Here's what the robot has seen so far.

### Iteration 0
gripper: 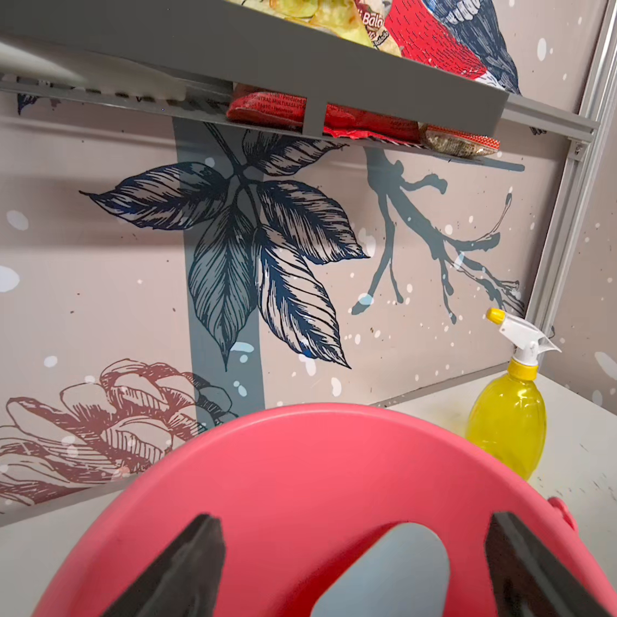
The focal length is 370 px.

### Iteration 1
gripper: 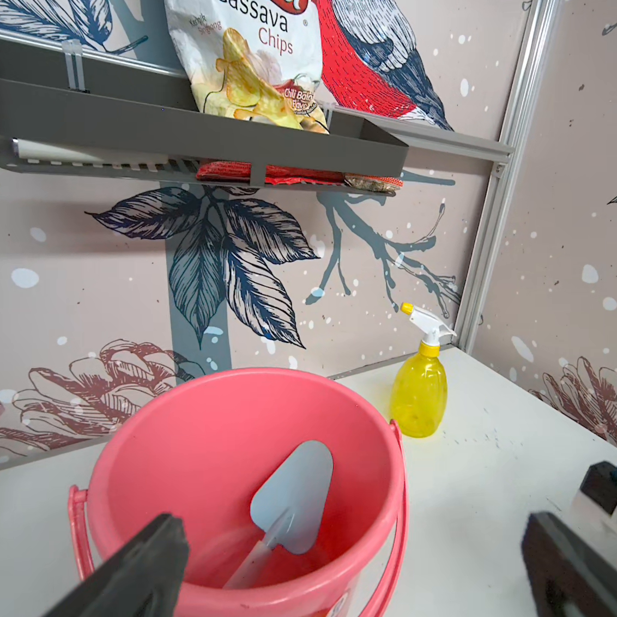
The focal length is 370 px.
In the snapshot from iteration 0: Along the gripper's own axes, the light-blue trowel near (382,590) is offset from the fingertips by 1.6 cm right, 15.3 cm down and 6.9 cm forward.

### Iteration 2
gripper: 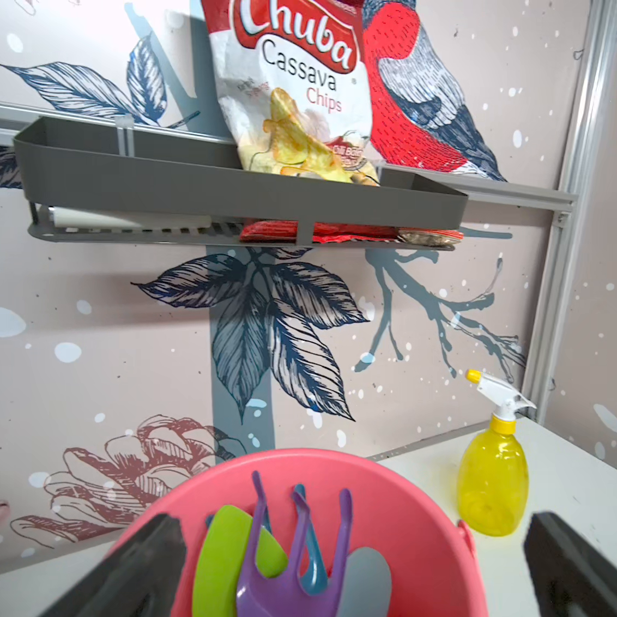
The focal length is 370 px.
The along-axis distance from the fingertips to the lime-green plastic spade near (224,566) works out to 8.8 cm.
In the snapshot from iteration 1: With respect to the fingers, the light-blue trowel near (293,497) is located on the left.
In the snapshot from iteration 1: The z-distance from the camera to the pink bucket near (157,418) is 29.2 cm.
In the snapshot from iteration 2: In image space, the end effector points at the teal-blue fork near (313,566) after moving down.
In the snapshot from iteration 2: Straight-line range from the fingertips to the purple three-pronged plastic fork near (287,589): 18.6 cm.
